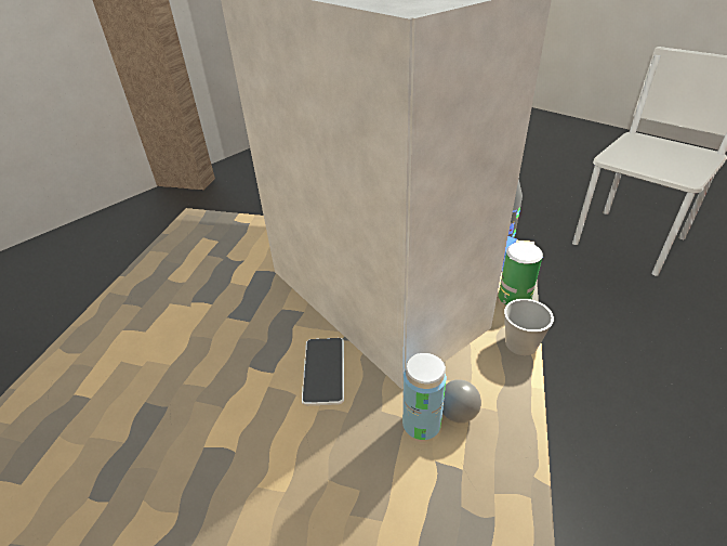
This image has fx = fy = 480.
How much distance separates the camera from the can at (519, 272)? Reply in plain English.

The range from the camera to the can at (519, 272) is 90.4 cm.

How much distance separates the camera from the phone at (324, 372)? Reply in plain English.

The estimated depth of the phone at (324, 372) from the camera is 84.5 cm.

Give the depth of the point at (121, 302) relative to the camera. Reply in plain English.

The camera's distance to the point at (121, 302) comes out to 102.4 cm.

